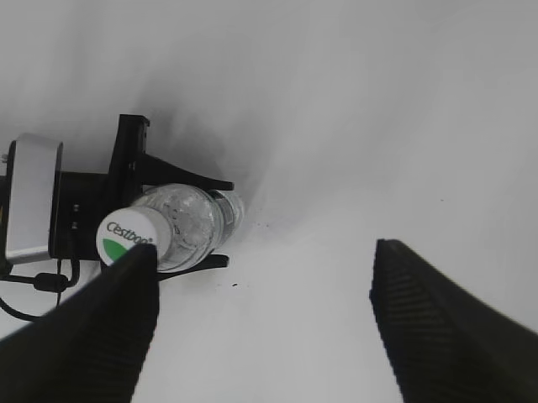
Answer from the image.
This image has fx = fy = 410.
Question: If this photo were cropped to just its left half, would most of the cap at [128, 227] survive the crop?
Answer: Yes.

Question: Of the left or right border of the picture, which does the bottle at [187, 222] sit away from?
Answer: Right.

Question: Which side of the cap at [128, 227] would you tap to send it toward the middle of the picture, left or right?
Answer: Left.

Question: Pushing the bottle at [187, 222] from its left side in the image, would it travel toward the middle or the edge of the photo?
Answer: The middle.

